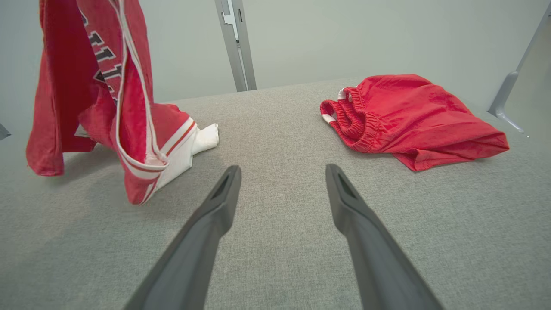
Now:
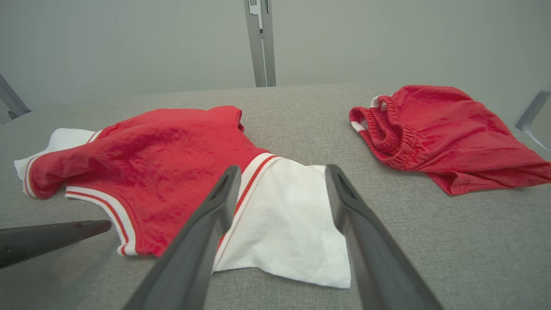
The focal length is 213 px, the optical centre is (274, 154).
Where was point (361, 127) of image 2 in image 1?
[332, 119]
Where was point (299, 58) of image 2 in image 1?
[276, 63]
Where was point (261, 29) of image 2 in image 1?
[237, 39]
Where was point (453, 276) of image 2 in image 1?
[419, 243]
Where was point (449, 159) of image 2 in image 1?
[411, 138]
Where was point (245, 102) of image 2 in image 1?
[223, 106]
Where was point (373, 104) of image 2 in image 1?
[340, 96]
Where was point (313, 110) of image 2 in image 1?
[287, 108]
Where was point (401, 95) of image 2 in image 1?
[365, 85]
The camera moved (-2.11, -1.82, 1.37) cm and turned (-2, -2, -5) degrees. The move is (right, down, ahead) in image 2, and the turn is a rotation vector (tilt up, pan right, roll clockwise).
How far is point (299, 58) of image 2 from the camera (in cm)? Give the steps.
Match in image 1: (276, 63)
Lens distortion: small
With the camera's turn undone = (276, 63) rotated by (2, 2, 5) degrees = (292, 55)
Shift in x = 292 - 299 = -7 px, too small to triangulate
Depth ≈ 72.4 cm
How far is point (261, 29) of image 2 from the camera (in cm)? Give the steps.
Match in image 1: (237, 39)
Lens distortion: small
With the camera's turn undone = (237, 39) rotated by (2, 2, 5) degrees = (255, 27)
Shift in x = 255 - 261 = -6 px, too small to triangulate
Depth ≈ 66.8 cm
